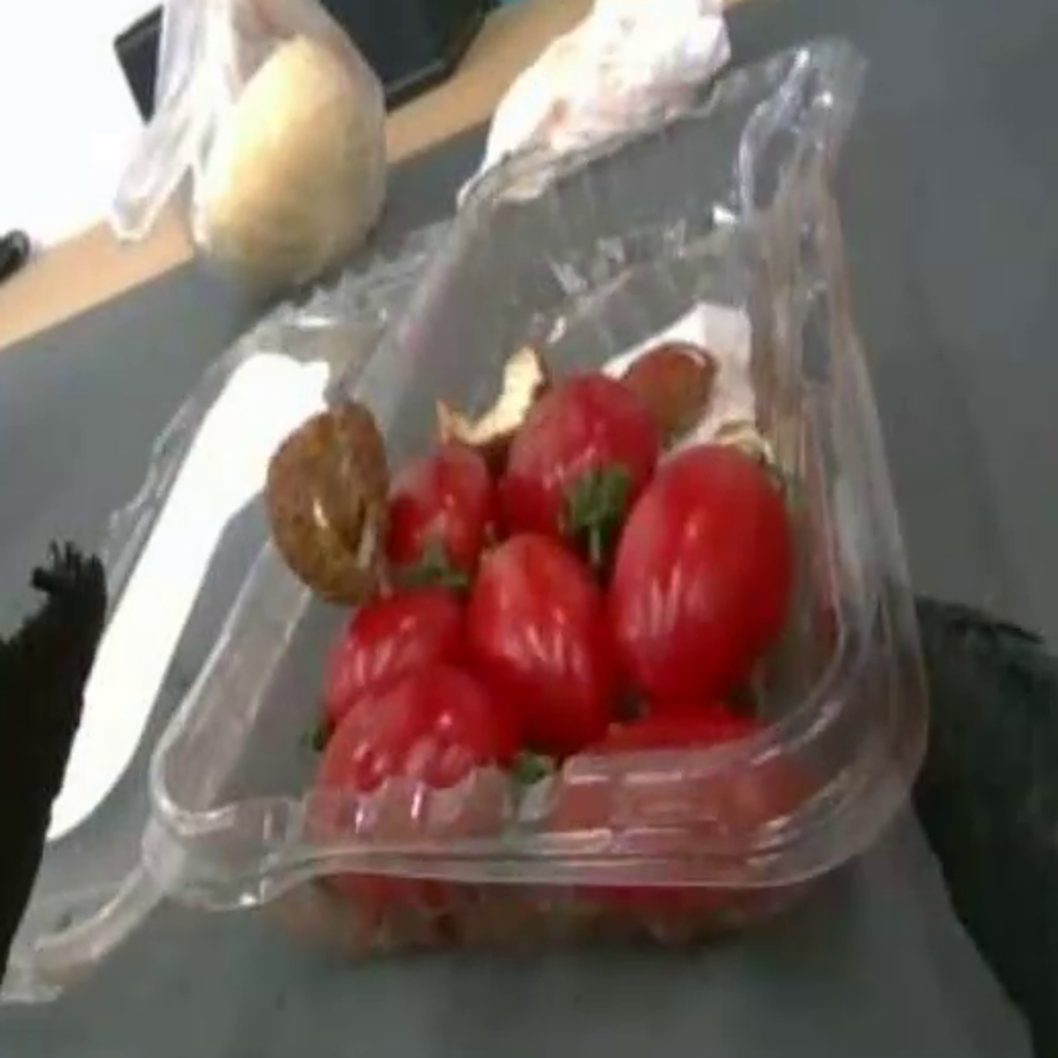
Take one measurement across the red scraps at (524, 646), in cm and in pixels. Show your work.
Actual size ≈ 2.2 cm
Edge pixels: (468, 654), (610, 636)
Size in pixels = √((610 - 468)² + (654 - 636)²) = 143 px
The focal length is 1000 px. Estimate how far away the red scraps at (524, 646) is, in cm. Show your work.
Distance from the camera = focal length × actual size / size in pixels = 1000 × 2.2 / 143 = 15.4 cm
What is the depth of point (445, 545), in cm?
17.9
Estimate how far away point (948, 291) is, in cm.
21.0
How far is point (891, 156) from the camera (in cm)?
26.3
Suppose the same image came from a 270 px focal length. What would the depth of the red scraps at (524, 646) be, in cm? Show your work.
Distance from the camera = focal length × actual size / size in pixels = 270 × 2.2 / 143 = 4.2 cm
